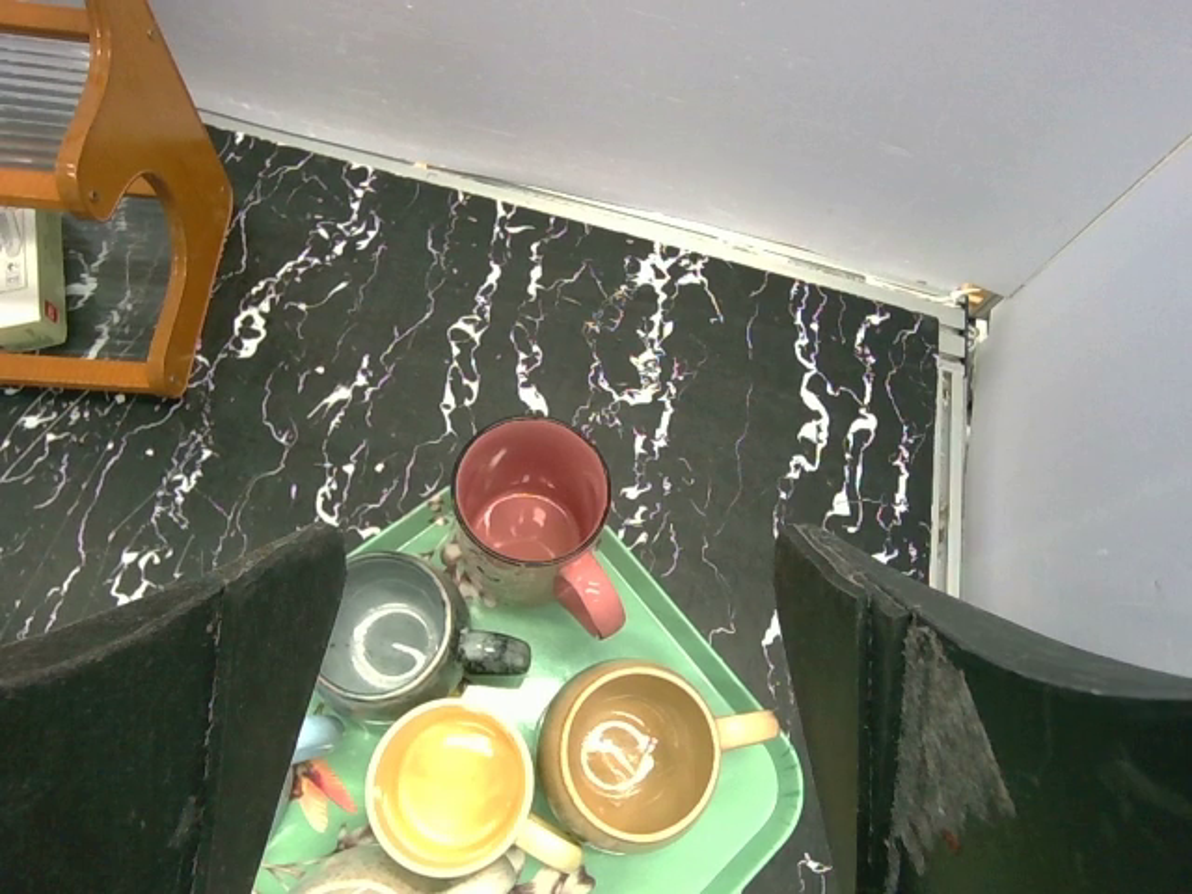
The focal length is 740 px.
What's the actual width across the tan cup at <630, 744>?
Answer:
That'd be about 9.3 centimetres.
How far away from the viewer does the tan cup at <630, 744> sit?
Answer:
Somewhere near 43.8 centimetres.
